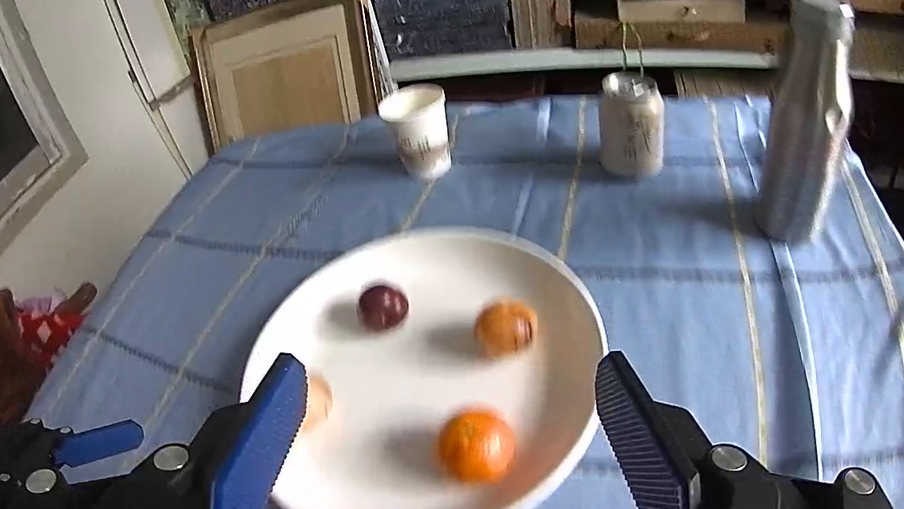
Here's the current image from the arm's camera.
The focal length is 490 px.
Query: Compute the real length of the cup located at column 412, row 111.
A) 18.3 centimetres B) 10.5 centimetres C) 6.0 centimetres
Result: B
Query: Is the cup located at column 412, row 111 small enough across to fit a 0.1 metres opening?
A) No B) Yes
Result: B
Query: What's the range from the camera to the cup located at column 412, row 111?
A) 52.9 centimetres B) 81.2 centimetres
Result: A
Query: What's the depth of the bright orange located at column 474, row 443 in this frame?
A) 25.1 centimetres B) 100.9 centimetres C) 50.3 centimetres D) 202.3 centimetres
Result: A
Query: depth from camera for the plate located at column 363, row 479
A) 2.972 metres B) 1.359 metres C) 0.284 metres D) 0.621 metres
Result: C
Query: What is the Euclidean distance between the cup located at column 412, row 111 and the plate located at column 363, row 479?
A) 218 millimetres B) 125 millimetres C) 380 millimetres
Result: C
